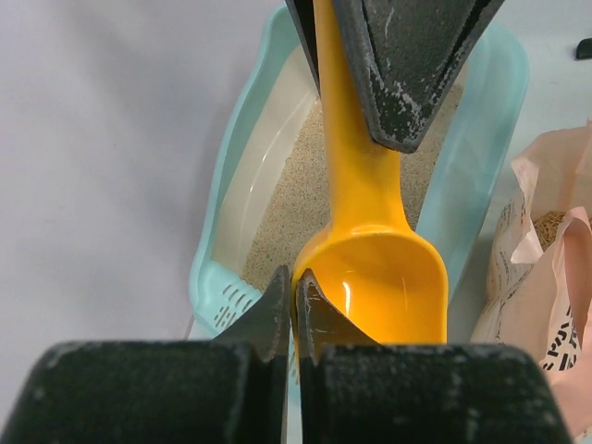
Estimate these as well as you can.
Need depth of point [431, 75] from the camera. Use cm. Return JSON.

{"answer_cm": 9.0}

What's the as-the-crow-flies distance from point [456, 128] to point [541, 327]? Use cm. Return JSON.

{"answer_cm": 20.2}

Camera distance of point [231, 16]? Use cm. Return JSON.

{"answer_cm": 53.0}

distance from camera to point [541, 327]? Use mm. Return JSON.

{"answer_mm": 161}

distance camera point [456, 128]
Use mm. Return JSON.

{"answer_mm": 313}

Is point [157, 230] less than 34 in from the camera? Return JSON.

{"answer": true}

